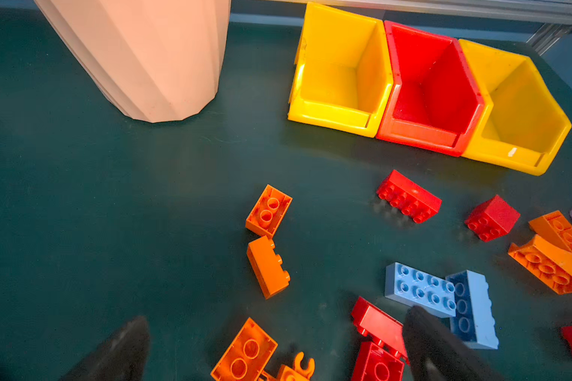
### If this image were displayed normally, would the part of the peach flower pot at pixel <134, 5> show up on the right or left half?
Left

### If the image were rotated by four quarter turns, would the peach flower pot at pixel <134, 5> sit on the left or right?
Left

